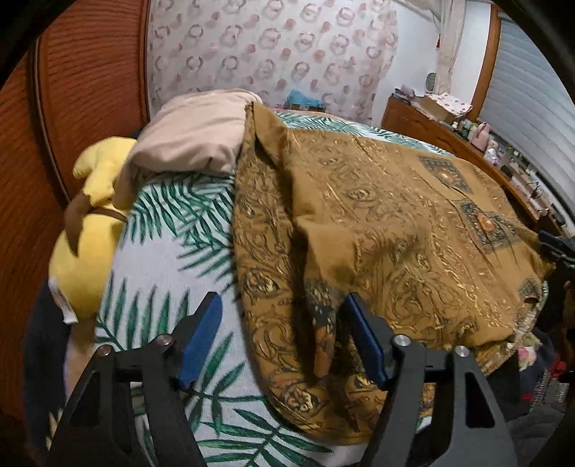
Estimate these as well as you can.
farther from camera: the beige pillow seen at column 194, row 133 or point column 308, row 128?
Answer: point column 308, row 128
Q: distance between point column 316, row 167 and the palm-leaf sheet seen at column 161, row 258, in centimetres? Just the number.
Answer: 15.9
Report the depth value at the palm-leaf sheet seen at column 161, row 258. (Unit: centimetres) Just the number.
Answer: 13.5
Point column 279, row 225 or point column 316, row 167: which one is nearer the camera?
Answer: point column 279, row 225
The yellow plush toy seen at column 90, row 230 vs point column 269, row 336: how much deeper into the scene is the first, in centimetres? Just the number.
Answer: 10.6
